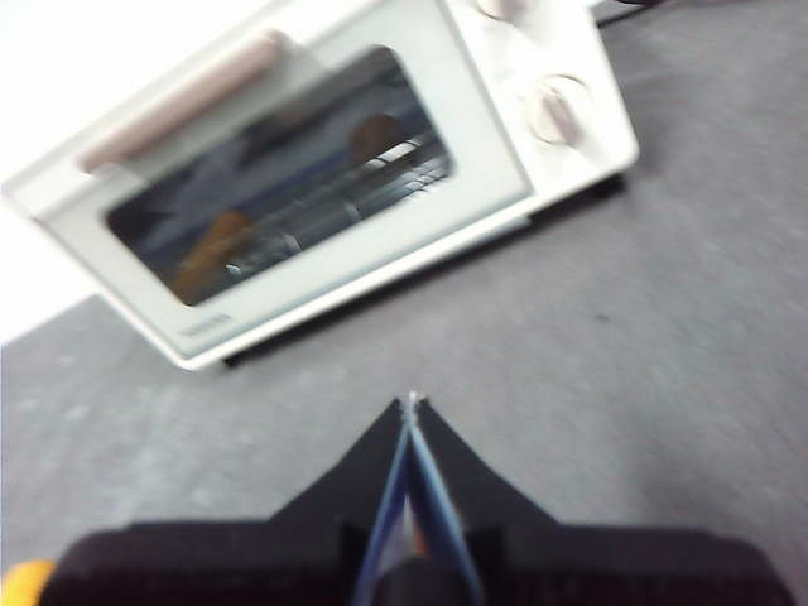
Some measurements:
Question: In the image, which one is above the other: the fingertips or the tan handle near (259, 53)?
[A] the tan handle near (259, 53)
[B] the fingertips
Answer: [A] the tan handle near (259, 53)

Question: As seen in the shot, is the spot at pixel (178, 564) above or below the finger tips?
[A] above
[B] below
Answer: [B] below

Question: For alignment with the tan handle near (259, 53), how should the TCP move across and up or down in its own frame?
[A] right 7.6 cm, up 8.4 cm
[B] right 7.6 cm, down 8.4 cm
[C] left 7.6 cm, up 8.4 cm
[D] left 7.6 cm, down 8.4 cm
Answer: [C] left 7.6 cm, up 8.4 cm

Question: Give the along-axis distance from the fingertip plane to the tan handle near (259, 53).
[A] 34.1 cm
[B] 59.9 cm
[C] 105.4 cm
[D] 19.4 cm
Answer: [D] 19.4 cm

